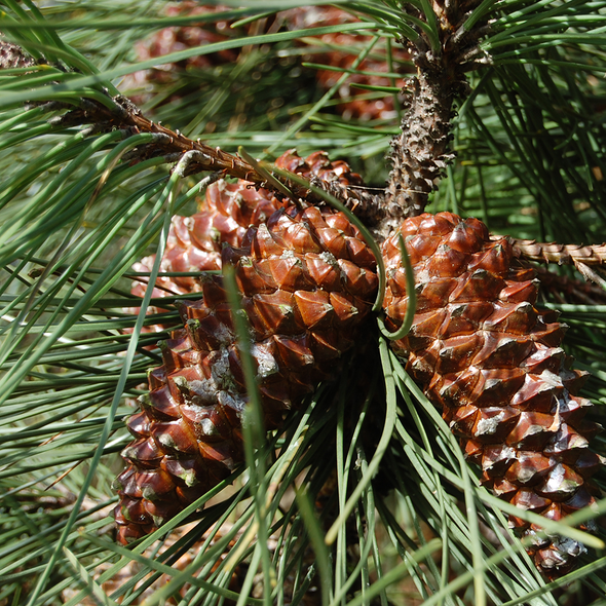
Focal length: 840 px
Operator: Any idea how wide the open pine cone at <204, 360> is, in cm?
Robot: 5.8 cm
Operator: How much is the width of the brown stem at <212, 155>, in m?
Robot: 0.007 m
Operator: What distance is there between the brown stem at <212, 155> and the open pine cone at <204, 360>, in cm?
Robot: 6.6 cm
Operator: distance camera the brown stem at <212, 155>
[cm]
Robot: 27.2 cm
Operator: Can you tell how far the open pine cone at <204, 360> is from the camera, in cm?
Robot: 25.8 cm
